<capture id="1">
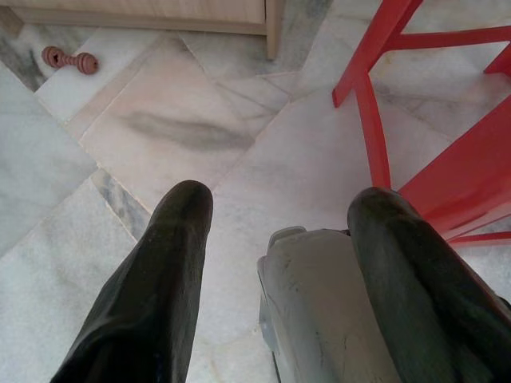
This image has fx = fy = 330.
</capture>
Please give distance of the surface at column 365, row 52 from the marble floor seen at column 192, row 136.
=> about 0.332 meters
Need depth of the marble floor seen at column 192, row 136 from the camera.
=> about 0.616 meters
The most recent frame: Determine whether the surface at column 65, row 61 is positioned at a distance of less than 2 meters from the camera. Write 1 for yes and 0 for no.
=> 1
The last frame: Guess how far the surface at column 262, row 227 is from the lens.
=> about 0.558 meters
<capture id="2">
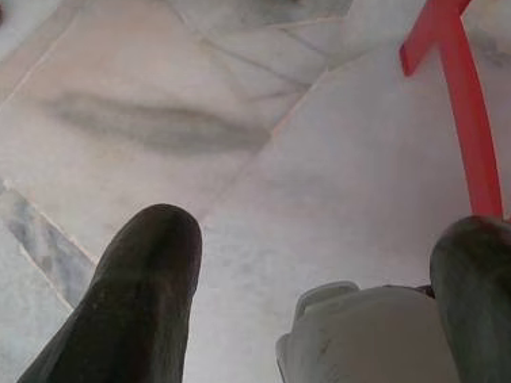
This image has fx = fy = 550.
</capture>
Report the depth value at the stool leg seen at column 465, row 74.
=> about 0.451 meters
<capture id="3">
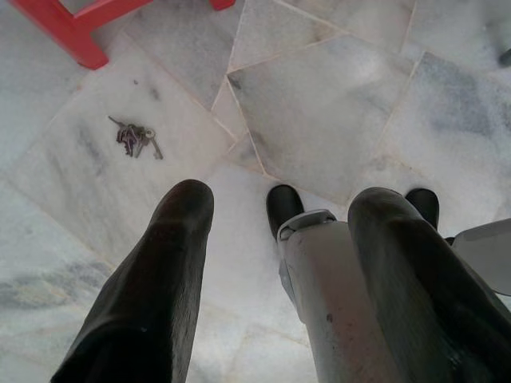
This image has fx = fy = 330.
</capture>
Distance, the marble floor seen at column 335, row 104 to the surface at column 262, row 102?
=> about 0.142 meters
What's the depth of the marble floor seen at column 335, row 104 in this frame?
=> about 0.632 meters
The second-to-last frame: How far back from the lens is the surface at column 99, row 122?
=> about 0.639 meters
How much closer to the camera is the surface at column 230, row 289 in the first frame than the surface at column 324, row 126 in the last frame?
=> 0.104 meters
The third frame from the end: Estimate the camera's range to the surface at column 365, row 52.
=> about 0.466 meters
